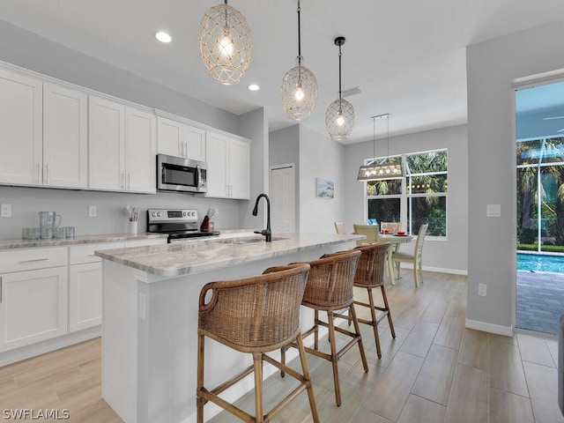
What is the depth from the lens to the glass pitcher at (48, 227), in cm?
260.4
